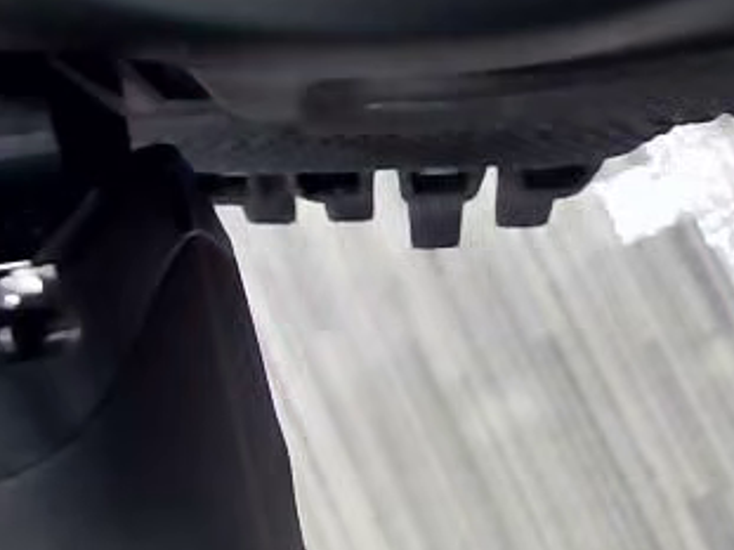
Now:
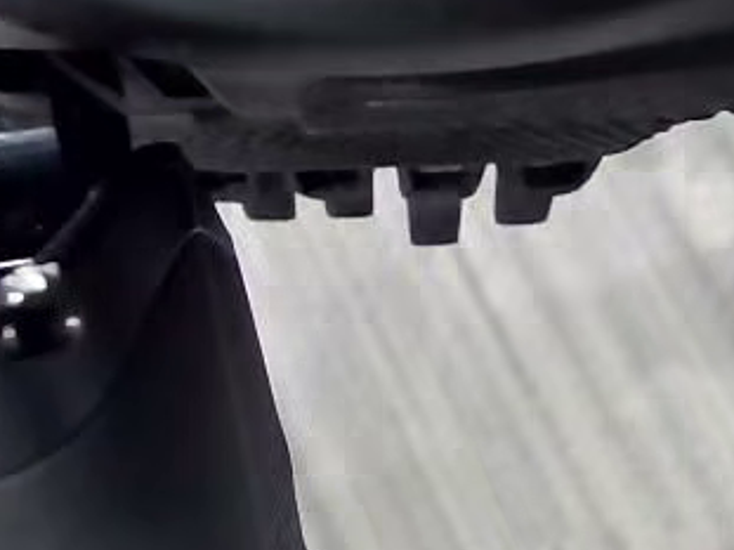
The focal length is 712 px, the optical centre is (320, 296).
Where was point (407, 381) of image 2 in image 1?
hidden
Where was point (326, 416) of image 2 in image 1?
hidden
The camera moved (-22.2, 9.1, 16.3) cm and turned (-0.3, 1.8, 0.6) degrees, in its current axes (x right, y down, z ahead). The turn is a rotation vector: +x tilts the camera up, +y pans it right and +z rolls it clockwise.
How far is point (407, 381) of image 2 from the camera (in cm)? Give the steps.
Match in image 1: hidden, so can't triangulate
Estimated depth: about 71.2 cm
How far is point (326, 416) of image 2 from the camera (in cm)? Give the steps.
Match in image 1: hidden, so can't triangulate
Estimated depth: about 75.7 cm
